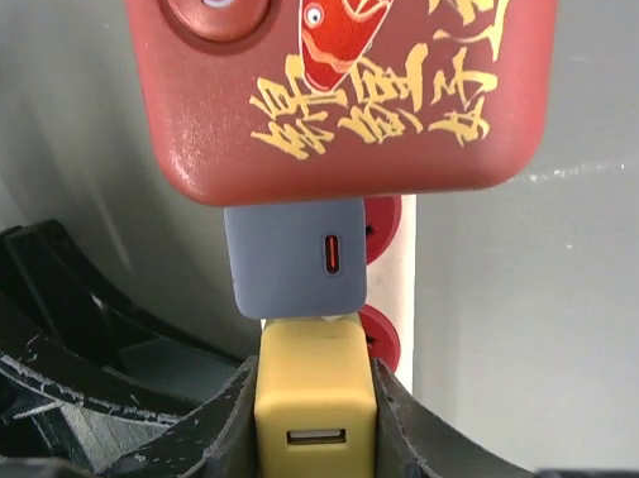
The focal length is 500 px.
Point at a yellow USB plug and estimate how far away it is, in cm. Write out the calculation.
Location: (315, 402)
Edge pixels: (256, 427), (375, 420)
Apparent size = √((375 - 256)² + (427 - 420)²) = 119 px
Actual size ≈ 2.4 cm
Depth = focal length × actual size / apparent size = 500 × 2.4 / 119 = 10.1 cm
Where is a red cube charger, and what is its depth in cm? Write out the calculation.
Location: (285, 96)
Edge pixels: (144, 99), (545, 99)
Apparent size = 545 - 144 = 401 px
Actual size ≈ 5.7 cm
Depth = focal length × actual size / apparent size = 500 × 5.7 / 401 = 7.1 cm
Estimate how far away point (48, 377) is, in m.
0.12
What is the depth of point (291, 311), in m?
0.10
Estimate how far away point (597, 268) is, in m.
0.17
